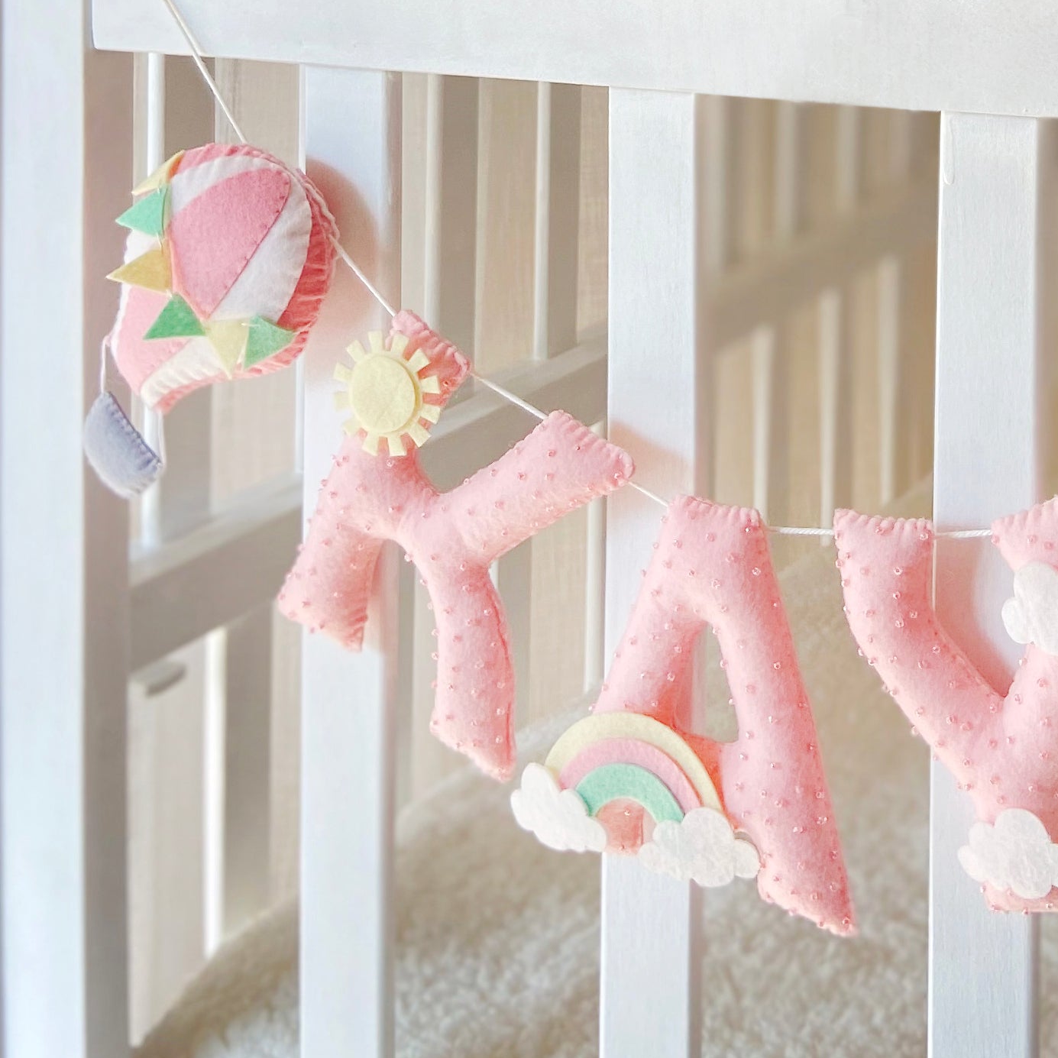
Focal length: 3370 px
Distance of the spot at (88, 737) from the lens? Roughly is fine.
=> 1.3 m.
i need the depth for the felt sun ornament at (388, 393)
Roughly is fine.
=> 1.2 m.
How far is the spot at (186, 532) located from the crib top rail at (930, 31)? Roughly is fine.
=> 0.5 m.
Camera-to-spot at (186, 532) range? Roughly is fine.
=> 1.5 m.
Would the spot at (436, 932) be farther from the viewpoint than the crib top rail at (930, 31)?
=> Yes.
